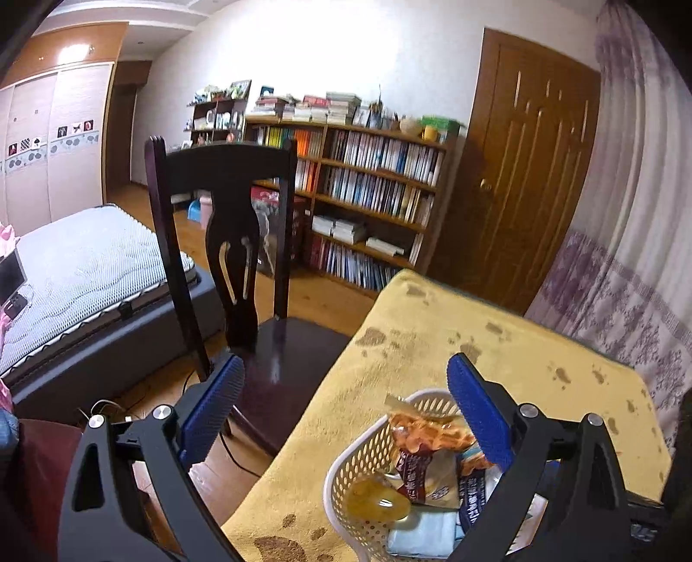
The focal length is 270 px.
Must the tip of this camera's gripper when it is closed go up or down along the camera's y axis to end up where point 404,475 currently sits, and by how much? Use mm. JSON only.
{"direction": "down", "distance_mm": 99}

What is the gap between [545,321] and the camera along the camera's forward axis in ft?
4.025

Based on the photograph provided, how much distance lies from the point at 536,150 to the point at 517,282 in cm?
89.2

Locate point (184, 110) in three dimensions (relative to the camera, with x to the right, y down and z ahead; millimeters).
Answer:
(-2077, -2250, 2457)

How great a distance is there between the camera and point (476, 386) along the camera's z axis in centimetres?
8.3

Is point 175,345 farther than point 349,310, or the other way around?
point 349,310

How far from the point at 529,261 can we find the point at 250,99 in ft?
8.889

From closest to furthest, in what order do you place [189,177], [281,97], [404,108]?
[189,177] → [404,108] → [281,97]

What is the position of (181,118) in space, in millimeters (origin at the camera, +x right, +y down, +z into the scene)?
(-2134, -2167, 2523)

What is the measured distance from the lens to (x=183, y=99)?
7.921 ft

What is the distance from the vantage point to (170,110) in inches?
102.27

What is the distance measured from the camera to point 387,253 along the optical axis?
5.657ft

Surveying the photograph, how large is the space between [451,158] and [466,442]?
162.1 cm

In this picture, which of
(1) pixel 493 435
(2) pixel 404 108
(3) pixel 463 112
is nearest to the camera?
(1) pixel 493 435

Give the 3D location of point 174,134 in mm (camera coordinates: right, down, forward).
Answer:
(-2311, -2037, 2675)

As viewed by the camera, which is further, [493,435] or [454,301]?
[454,301]

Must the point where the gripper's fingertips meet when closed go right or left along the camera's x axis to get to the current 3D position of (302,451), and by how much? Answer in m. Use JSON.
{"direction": "left", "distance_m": 0.036}

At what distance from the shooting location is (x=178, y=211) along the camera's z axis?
105.55 inches

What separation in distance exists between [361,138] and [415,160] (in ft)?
1.269

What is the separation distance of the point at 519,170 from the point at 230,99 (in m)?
2.581

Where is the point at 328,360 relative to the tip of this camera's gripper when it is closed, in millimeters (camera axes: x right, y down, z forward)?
(-43, 180, 587)

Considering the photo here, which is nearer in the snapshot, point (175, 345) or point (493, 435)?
point (493, 435)

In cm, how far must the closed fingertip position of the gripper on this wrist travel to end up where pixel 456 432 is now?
10.8

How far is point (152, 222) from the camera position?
2.289 metres

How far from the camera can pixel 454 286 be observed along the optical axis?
1772 millimetres

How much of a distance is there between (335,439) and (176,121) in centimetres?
403.3

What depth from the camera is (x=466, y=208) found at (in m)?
1.553
